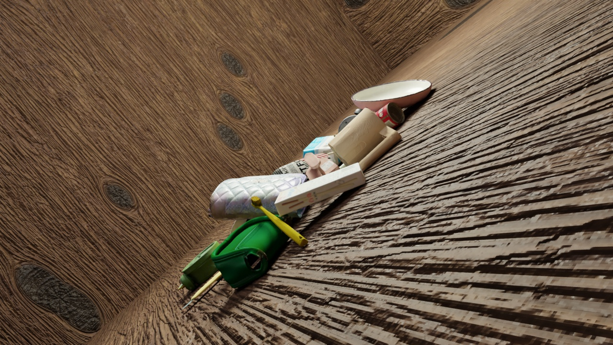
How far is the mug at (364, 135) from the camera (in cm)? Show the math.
Opposite edges: (340, 161), (383, 122)
True span ~ 11.3 cm
Span in pixels = sqrt((383 - 340)**2 + (161 - 122)**2) = 58 px
Focal length ~ 440 px
Depth = focal length * true span / span in pixels = 440 * 11.3 / 58 = 85.7 cm
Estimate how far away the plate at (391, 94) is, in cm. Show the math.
Opposite edges: (351, 99), (431, 89)
True span ~ 19.5 cm
Span in pixels = sqrt((431 - 351)**2 + (99 - 89)**2) = 81 px
Depth = focal length * true span / span in pixels = 440 * 19.5 / 81 = 105.9 cm
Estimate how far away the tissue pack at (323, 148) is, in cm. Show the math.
Opposite edges: (302, 156), (336, 156)
True span ~ 9.1 cm
Span in pixels = 336 - 302 = 34 px
Depth = focal length * true span / span in pixels = 440 * 9.1 / 34 = 117.8 cm
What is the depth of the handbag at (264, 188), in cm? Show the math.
Opposite edges: (216, 187), (305, 181)
True span ~ 19.0 cm
Span in pixels = sqrt((305 - 216)**2 + (187 - 181)**2) = 89 px
Depth = focal length * true span / span in pixels = 440 * 19.0 / 89 = 93.9 cm
